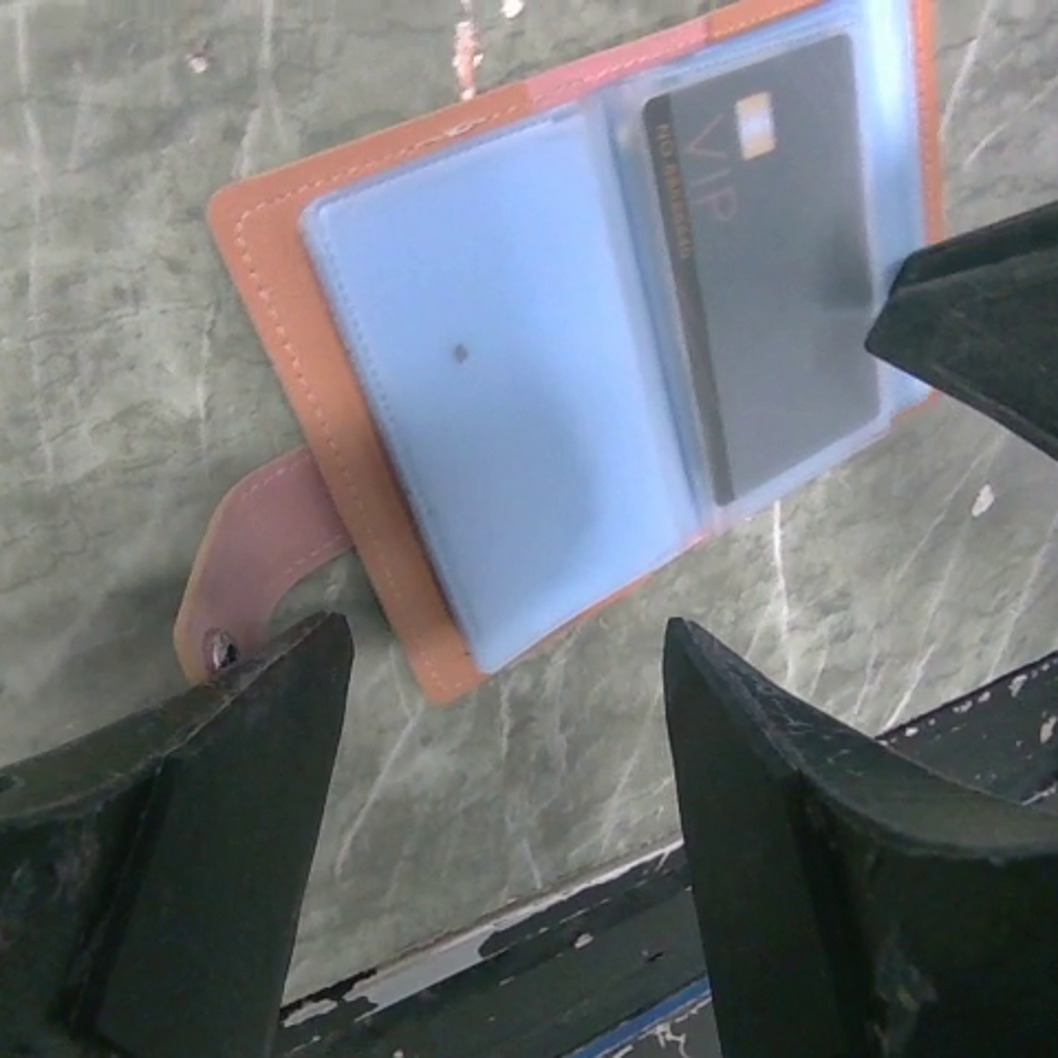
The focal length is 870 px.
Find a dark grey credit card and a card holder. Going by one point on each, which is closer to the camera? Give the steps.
Dark grey credit card: pixel (752, 144), depth ≈ 16.9 cm
Card holder: pixel (459, 281), depth ≈ 14.7 cm
Depths: 14.7 < 16.9
Closer: card holder
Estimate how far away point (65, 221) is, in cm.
12.3
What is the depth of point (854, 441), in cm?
21.2
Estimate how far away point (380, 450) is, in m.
0.15
